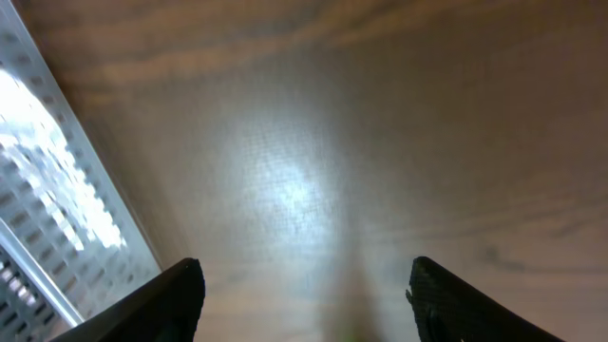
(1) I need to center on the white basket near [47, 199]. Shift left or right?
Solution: The white basket near [47, 199]? left.
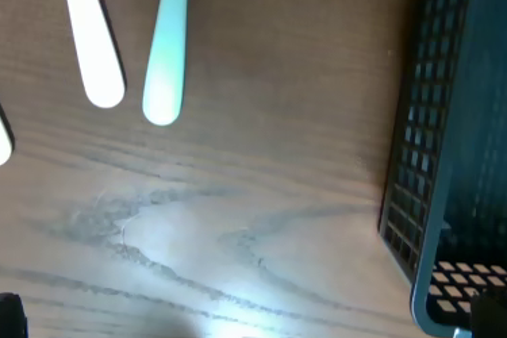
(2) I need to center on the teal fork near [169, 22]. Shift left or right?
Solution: The teal fork near [169, 22]? left.
